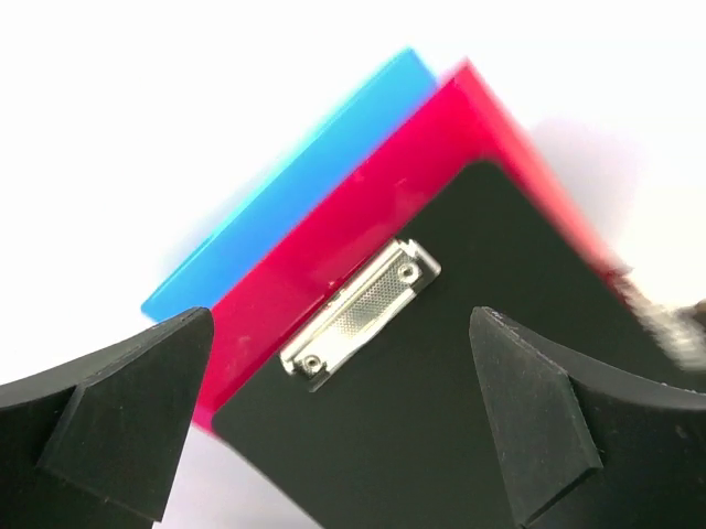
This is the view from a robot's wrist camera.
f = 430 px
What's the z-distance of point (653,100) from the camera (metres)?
Roughly 0.336 m.

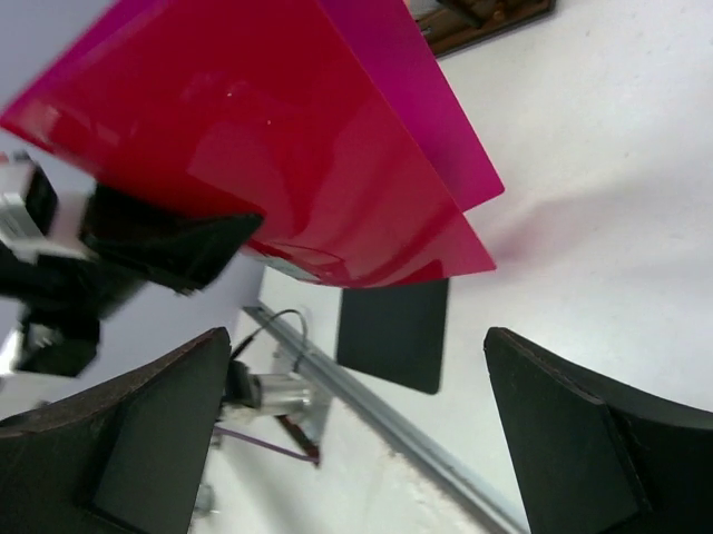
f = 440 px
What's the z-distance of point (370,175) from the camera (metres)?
Roughly 0.304 m.

